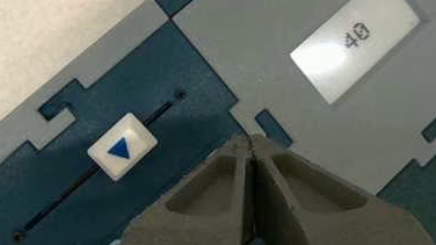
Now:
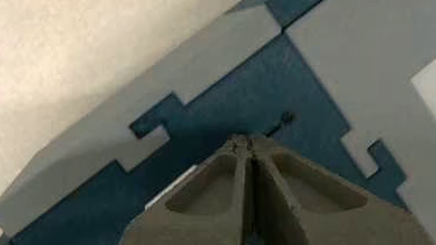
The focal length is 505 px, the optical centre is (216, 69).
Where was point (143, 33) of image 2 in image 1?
[73, 37]
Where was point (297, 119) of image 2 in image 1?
[188, 95]
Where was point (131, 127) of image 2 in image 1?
[40, 110]
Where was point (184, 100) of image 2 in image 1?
[86, 84]
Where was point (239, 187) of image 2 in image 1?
on the gripper
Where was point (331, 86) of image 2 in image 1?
[217, 65]
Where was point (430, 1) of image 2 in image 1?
out of view
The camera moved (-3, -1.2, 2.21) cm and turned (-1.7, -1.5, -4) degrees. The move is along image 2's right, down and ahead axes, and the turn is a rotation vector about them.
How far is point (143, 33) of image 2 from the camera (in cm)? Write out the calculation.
Same point in image 1: (73, 37)
Lens distortion: small
Without the rotation = (73, 37) rotated by (1.7, 1.5, 4) degrees = (90, 13)
Disparity in x = 90 - 143 = -53 px
Pixels from centre = 90 - 216 = -126 px
Depth = (focal length * move right - pixels from centre * move ahead) / disparity = (505 * (-3) - (-126) * 2.21) / (-53) = (-1515 - (-278.46)) / (-53) = -1236.54 / (-53) = 23.3 cm
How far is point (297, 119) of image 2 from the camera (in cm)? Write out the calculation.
Same point in image 1: (188, 95)
Lens distortion: small
Without the rotation = (188, 95) rotated by (1.7, 1.5, 4) degrees = (200, 78)
Disparity in x = 200 - 297 = -97 px
Pixels from centre = 200 - 216 = -16 px
Depth = (focal length * move right - pixels from centre * move ahead) / disparity = (505 * (-3) - (-16) * 2.21) / (-97) = (-1515 - (-35.36)) / (-97) = -1479.64 / (-97) = 15.3 cm
